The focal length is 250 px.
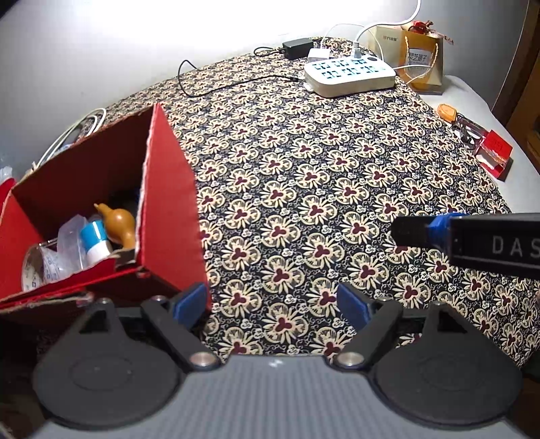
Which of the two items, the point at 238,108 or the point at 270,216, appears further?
the point at 238,108

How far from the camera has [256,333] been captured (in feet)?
0.730

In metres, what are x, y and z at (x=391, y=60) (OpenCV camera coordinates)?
(0.286, -0.415, 0.490)

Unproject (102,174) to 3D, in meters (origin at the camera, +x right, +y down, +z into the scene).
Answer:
(-0.228, -0.065, 0.262)

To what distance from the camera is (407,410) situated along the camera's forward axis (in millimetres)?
37

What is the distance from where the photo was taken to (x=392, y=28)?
428 mm

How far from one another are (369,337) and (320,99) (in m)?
0.406

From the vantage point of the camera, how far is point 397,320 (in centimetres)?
8.0

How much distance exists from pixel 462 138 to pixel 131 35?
2.740ft

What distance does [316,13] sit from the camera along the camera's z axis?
459 mm

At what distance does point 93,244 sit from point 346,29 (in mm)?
727

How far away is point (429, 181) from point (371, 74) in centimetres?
22.6

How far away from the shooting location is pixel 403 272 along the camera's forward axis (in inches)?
9.22

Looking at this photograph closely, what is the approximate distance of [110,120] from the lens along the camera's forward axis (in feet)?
1.494

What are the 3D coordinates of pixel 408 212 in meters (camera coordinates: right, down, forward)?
(0.152, -0.014, 0.267)

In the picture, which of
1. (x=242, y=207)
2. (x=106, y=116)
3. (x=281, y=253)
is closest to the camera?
(x=281, y=253)

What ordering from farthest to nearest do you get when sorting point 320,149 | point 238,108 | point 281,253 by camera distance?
point 238,108, point 320,149, point 281,253

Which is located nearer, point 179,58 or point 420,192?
point 420,192

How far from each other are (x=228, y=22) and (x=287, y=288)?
0.587 m

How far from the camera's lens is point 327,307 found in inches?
8.98

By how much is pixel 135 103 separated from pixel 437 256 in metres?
0.650

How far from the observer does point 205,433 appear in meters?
0.034

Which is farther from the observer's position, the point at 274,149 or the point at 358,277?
the point at 274,149
